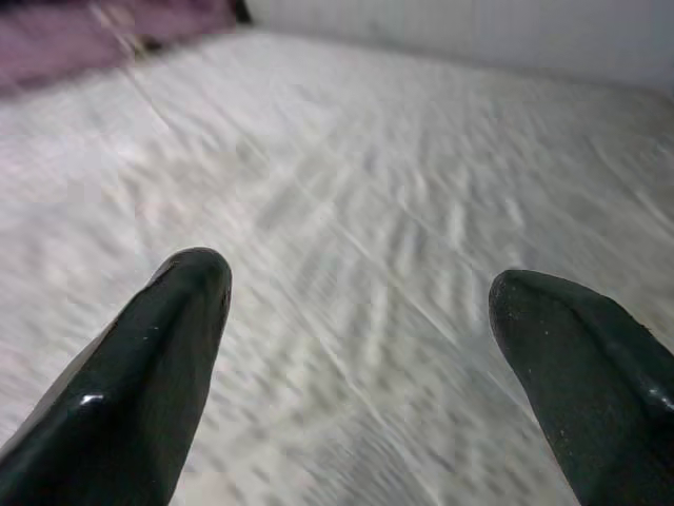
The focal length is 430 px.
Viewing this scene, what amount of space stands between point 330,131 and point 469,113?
0.997 ft

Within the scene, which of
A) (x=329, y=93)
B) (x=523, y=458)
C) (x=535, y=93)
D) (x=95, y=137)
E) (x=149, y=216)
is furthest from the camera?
(x=535, y=93)

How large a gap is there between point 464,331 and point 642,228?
33.6 centimetres

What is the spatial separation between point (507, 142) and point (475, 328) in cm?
45.4

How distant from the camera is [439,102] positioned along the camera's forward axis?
2.750 ft

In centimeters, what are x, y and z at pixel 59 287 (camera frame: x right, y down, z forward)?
(-22.9, 3.1, 34.9)

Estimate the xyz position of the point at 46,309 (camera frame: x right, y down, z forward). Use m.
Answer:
(-0.226, 0.047, 0.329)

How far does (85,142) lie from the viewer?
1.872 feet

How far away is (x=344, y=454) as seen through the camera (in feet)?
0.842

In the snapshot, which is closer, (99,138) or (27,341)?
(27,341)

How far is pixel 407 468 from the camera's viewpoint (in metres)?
0.253

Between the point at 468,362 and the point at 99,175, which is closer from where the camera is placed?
the point at 468,362

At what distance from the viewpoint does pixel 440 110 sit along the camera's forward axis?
2.634ft

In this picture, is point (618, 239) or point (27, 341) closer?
point (27, 341)

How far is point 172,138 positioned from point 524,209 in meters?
0.484

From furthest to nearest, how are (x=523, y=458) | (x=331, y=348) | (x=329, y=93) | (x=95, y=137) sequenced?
1. (x=329, y=93)
2. (x=95, y=137)
3. (x=331, y=348)
4. (x=523, y=458)

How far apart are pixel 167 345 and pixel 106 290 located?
0.331 meters

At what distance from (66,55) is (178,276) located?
0.976 metres

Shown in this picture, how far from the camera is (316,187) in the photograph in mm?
521

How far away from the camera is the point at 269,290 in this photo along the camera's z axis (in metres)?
0.366

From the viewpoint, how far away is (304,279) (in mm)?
382

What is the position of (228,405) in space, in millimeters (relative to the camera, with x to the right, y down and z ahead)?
(-72, 101, 276)

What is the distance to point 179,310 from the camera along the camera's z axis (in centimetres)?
7.2
